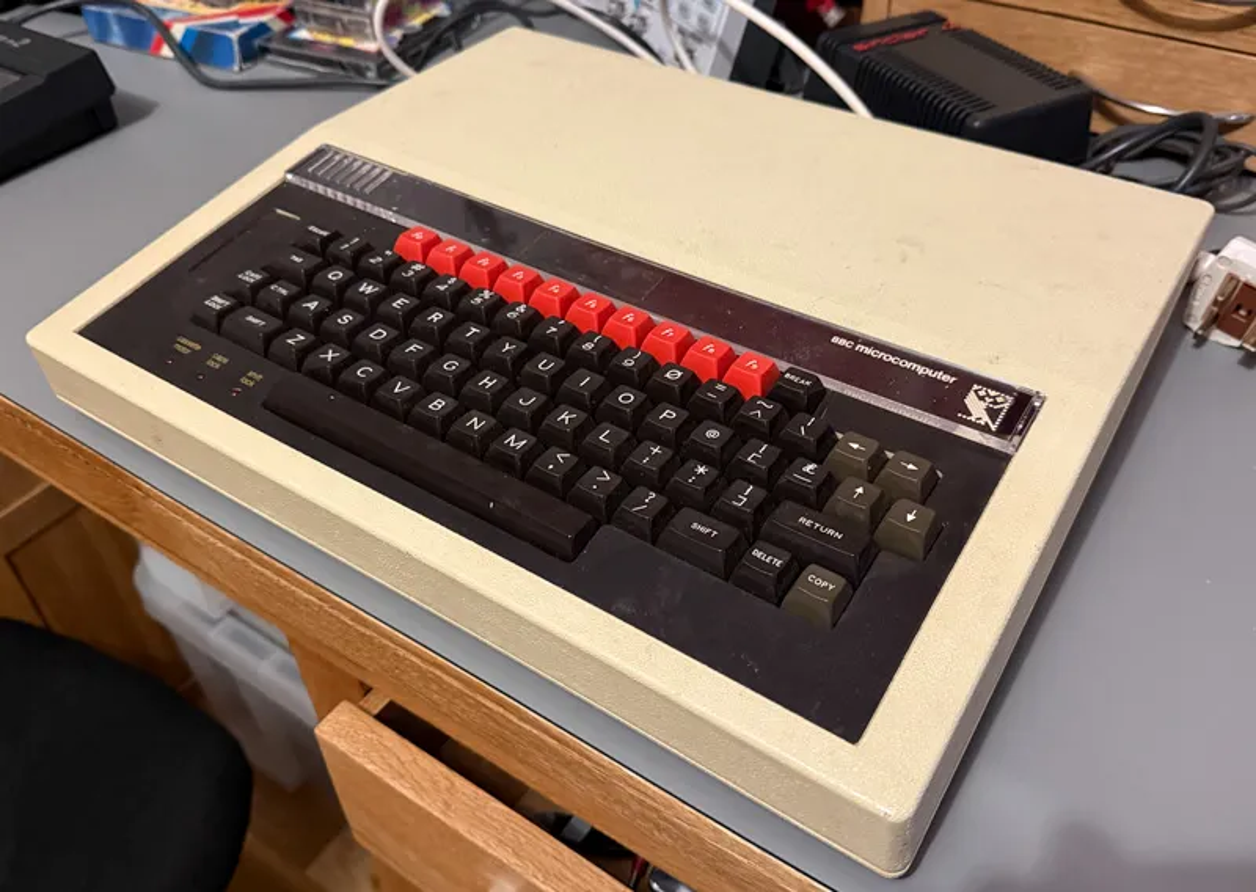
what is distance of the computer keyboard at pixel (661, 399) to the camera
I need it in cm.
59.5 cm.
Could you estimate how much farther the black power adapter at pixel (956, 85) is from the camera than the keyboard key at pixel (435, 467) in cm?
16.8 cm.
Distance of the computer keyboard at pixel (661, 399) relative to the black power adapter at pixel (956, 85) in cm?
26.3 cm.
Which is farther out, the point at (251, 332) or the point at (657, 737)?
The point at (251, 332).
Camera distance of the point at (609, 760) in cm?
53.8 cm.
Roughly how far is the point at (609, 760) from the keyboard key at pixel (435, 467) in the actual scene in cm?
12.8 cm.
